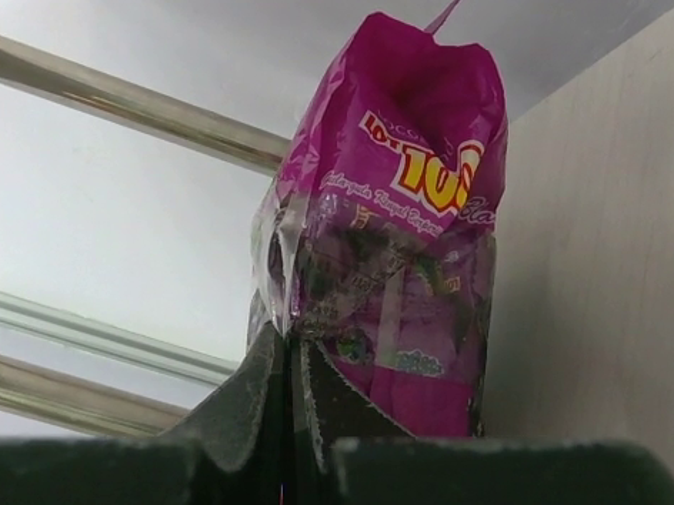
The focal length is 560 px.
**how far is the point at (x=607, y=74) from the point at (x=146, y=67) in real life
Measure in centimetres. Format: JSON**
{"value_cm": 30.1}

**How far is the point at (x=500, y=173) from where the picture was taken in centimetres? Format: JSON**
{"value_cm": 15.0}

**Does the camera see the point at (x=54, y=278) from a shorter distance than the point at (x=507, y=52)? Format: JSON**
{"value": false}

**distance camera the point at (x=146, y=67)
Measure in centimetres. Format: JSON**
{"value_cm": 38.6}

